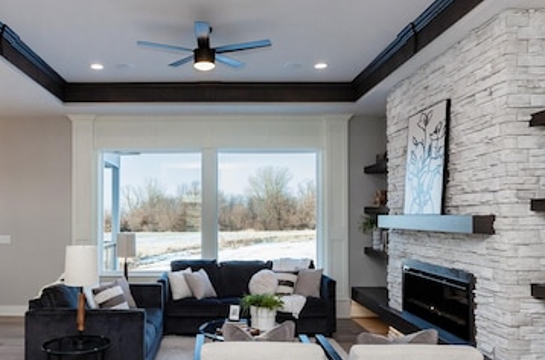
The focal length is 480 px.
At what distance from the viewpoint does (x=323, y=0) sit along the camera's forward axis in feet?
13.1

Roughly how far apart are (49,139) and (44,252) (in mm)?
1651

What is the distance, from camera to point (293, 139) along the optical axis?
6983 mm

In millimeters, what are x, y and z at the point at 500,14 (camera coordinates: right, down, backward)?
(1594, -1164, -3718)

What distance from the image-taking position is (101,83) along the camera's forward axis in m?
6.03

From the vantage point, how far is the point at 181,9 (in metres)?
4.02

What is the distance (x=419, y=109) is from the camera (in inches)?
199

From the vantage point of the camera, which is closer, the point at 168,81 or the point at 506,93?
the point at 506,93

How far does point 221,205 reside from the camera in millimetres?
6999

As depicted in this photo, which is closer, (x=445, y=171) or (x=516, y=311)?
(x=516, y=311)

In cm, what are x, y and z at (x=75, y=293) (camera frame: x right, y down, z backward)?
(-182, 104, -413)

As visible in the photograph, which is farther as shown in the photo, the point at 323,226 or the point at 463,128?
the point at 323,226

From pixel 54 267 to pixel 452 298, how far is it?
5270mm

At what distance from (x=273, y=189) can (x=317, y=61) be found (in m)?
2.20

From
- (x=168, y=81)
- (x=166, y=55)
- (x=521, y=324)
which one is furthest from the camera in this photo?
(x=168, y=81)

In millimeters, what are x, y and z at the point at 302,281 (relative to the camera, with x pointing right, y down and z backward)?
(346, 1263, -5912)

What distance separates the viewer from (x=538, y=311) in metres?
3.53

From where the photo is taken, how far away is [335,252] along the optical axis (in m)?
6.96

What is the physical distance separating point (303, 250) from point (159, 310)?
8.65 feet

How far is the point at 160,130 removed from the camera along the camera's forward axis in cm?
679

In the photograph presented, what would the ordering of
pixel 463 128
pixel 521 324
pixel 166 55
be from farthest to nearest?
pixel 166 55, pixel 463 128, pixel 521 324

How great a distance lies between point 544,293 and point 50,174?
19.9 ft

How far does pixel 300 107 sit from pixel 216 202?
1785mm
